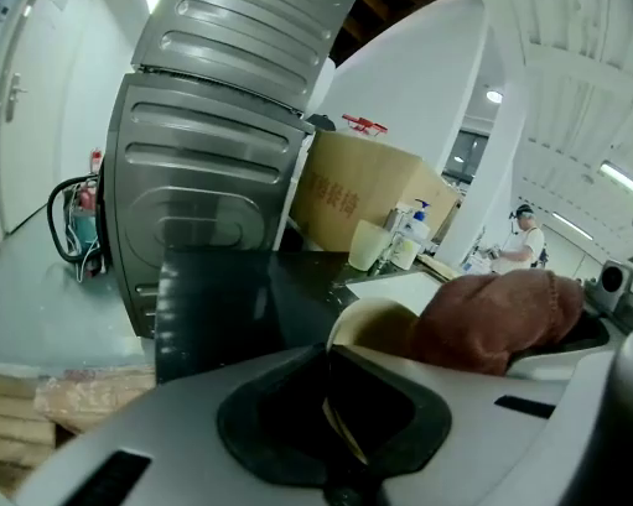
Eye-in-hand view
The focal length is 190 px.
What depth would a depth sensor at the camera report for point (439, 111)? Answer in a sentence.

Its depth is about 85.7 centimeters.

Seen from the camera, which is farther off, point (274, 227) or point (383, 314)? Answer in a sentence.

The more distant is point (274, 227).

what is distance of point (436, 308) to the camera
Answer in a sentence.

The depth is 9.7 centimeters.

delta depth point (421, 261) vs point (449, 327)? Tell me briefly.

61.0 centimeters.

